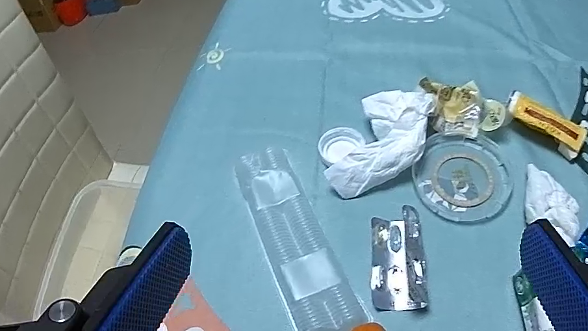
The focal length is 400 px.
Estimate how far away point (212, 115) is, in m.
0.39
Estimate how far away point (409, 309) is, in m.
0.26
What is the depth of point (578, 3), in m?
0.54
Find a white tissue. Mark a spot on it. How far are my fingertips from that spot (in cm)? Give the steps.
Where the fingertips would meet: pixel (353, 221), depth ~ 13.1 cm
White tissue: pixel (397, 115), depth ~ 34.0 cm
Forward = object depth - fingertip depth = 34.0 - 13.1 = 20.9 cm
Right of the fingertips ~ 3.6 cm
Down from the fingertips ~ -3.6 cm
Straight-line distance = sqrt(forward**2 + right**2 + down**2) = sqrt(20.9**2 + 3.6**2 + (-3.6)**2) = 21.5 cm
